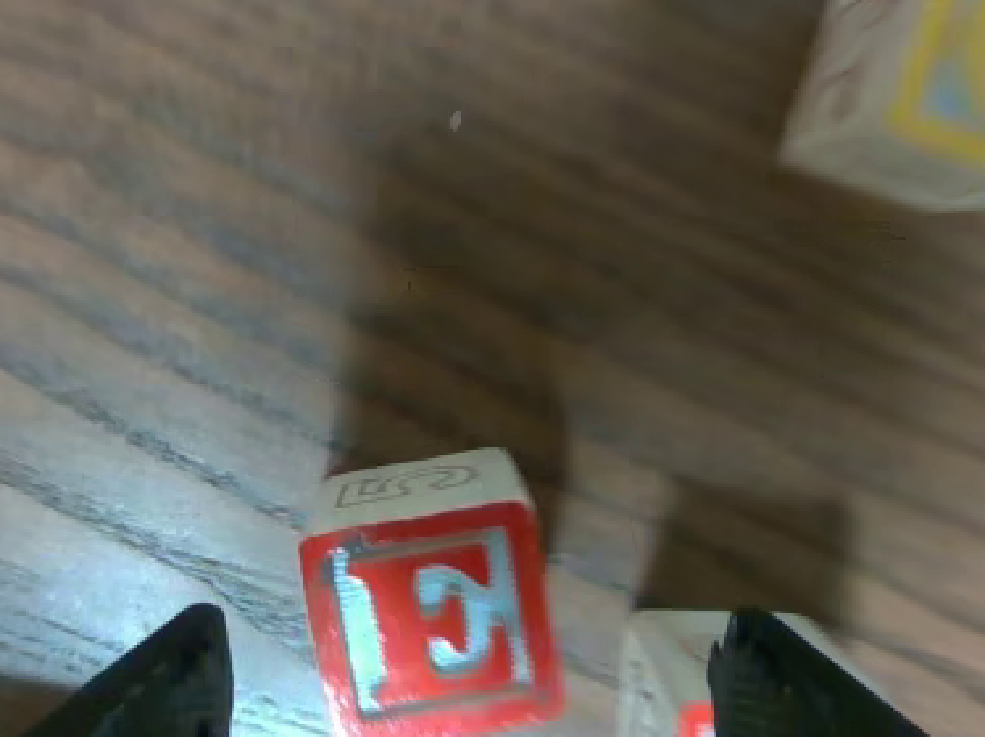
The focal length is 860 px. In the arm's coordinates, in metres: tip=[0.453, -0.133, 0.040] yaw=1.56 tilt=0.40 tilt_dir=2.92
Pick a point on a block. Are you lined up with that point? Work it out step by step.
Block: at (422, 548)
Going straight down, the gripper lands at: (452, 617)
Gap right in the picture ≈ -0.004 m
Gap up in the picture ≈ 0.009 m
Picture right, in the arm's axes = (cos(yaw), sin(yaw)) = (cos(1.56), sin(1.56)) = (0.011, 1.000)
Picture up, in the arm's axes = (-sin(yaw), cos(yaw)) = (-1.000, 0.011)
Move = gap right · picture right + gap up · picture up = -0.004 · (0.011, 1.000) + 0.009 · (-1.000, 0.011) = (-0.009, -0.004) m
New position = tip + move = (0.453, -0.133) + (-0.009, -0.004) = (0.444, -0.137) m
Length of the move = √((-0.009)² + (-0.004)²) = 0.010 m
Lined up (within 0.02 m)? 0.010 < 0.02, so yes
